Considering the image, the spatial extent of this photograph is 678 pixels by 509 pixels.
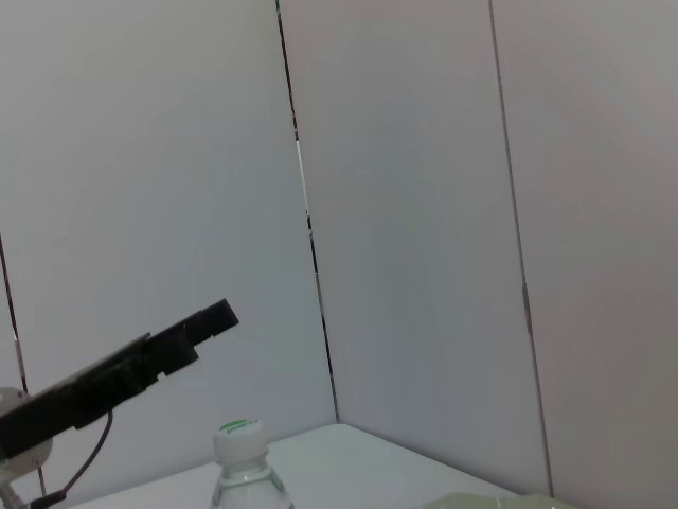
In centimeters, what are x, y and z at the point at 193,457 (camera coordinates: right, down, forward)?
(-20.2, 26.7, 85.7)

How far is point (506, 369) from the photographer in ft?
2.162

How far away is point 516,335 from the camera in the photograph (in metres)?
0.640

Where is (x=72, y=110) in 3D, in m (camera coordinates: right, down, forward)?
(-0.331, -0.177, 0.786)

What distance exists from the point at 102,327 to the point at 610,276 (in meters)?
0.590

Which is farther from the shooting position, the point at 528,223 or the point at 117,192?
the point at 117,192

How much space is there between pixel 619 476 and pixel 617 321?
13.9 cm

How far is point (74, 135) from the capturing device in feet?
2.581

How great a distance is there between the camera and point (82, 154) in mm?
790

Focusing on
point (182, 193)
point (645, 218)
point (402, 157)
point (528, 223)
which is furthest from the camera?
point (182, 193)

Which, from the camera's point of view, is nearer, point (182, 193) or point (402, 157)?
point (402, 157)

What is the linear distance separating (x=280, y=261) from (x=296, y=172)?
131mm

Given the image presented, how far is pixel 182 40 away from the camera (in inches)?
33.51

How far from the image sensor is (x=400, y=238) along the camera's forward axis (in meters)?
0.769

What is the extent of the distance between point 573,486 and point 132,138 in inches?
25.24

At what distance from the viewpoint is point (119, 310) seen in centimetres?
81.0

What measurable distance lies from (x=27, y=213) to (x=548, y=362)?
0.606 meters

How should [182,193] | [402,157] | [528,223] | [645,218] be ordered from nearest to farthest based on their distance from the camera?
[645,218] → [528,223] → [402,157] → [182,193]

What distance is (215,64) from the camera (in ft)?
2.861

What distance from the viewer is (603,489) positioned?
57.9 centimetres

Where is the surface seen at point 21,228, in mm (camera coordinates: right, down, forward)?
(-380, -33, 760)

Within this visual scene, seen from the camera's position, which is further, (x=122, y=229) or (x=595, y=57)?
(x=122, y=229)

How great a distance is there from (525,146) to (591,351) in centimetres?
19.2
